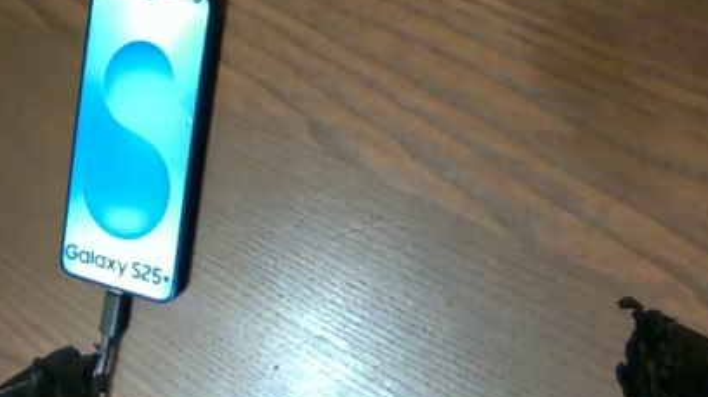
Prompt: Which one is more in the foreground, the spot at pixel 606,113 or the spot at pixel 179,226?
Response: The spot at pixel 606,113, it seems.

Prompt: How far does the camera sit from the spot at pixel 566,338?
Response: 243 millimeters or so.

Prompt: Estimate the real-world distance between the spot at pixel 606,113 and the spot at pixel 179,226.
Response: Straight line: 202 millimeters.

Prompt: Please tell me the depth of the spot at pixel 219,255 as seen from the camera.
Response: 285 millimeters.

